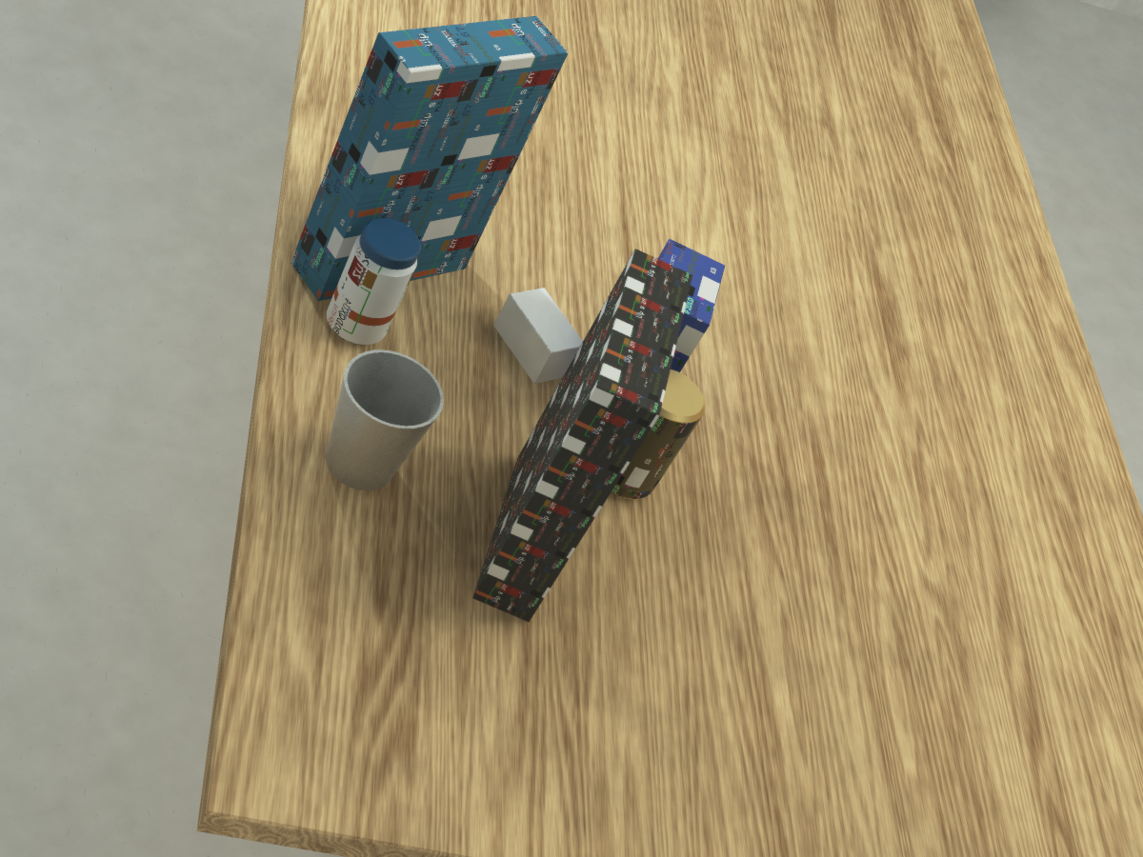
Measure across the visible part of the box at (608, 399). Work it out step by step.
True size ≈ 33.0 cm
Opposite edges: (493, 606), (681, 270)
Size in pixels = √((681 − 493)² + (606 − 270)²) = 385 px
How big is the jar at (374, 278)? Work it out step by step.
True size ≈ 12.5 cm
Opposite edges: (347, 340), (400, 222)
Size in pixels = √((400 − 347)² + (340 − 222)²) = 129 px
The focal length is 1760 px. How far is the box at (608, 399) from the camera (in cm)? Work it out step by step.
Distance = focal length × true size / size in pixels = 1760 × 33.0 / 385 = 150.9 cm
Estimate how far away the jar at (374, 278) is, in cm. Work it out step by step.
Distance = focal length × true size / size in pixels = 1760 × 12.5 / 129 = 170.5 cm
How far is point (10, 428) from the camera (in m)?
2.334
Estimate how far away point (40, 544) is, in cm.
223.3
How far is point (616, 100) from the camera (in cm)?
212.5
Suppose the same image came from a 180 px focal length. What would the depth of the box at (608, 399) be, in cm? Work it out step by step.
Distance = focal length × true size / size in pixels = 180 × 33.0 / 385 = 15.4 cm
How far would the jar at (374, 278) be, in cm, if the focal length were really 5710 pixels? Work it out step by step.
Distance = focal length × true size / size in pixels = 5710 × 12.5 / 129 = 553.3 cm
